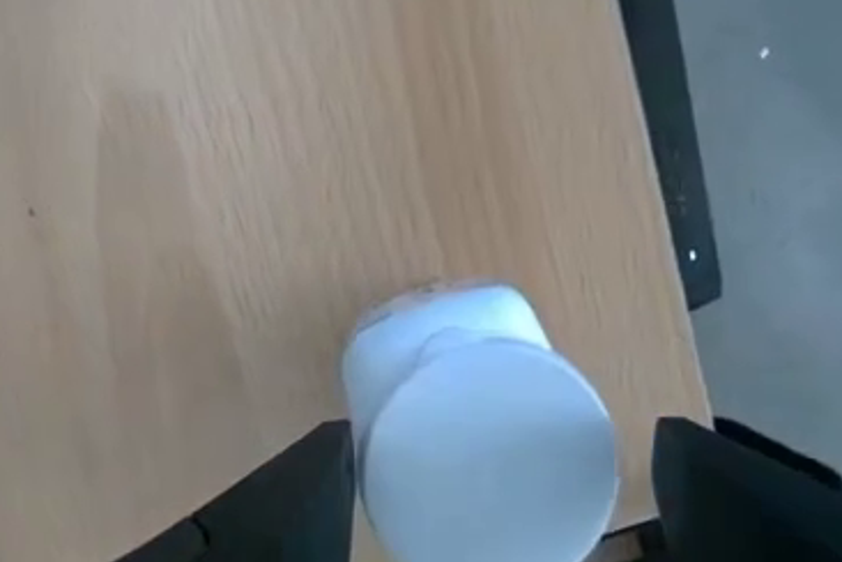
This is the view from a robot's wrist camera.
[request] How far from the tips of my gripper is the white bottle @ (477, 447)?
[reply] 8 millimeters.
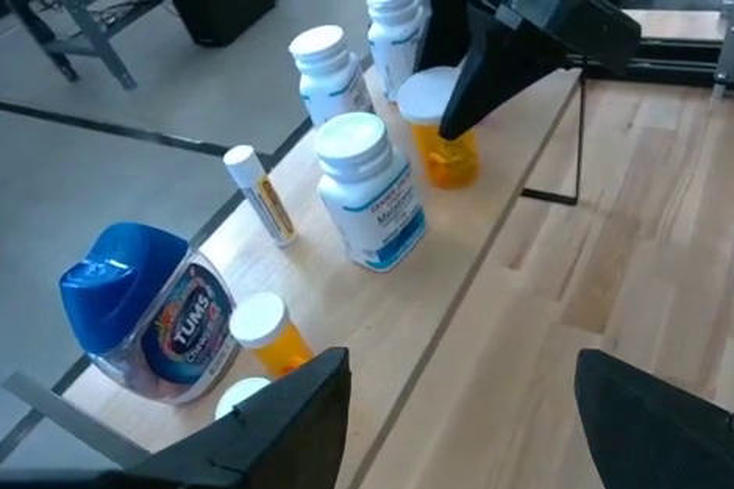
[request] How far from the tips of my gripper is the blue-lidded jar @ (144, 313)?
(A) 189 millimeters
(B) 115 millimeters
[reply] (A) 189 millimeters
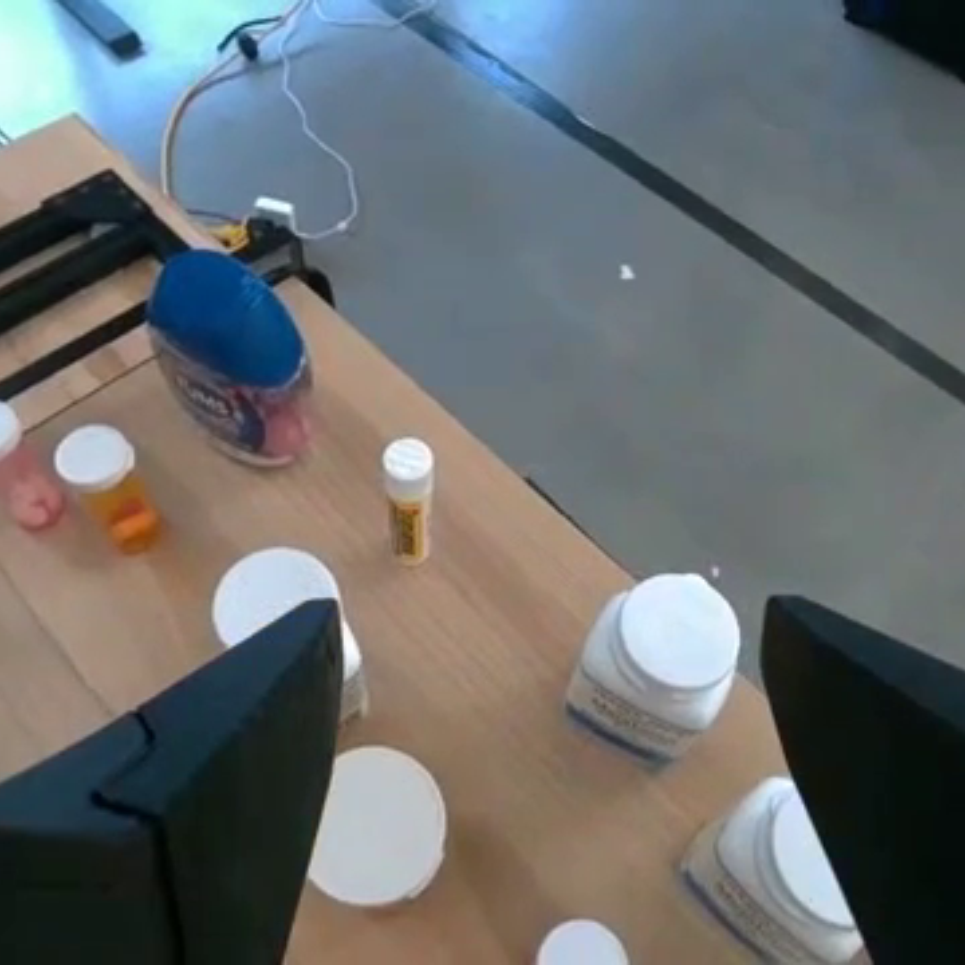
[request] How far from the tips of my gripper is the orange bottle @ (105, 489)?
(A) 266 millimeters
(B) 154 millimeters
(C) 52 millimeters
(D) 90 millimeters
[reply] (A) 266 millimeters
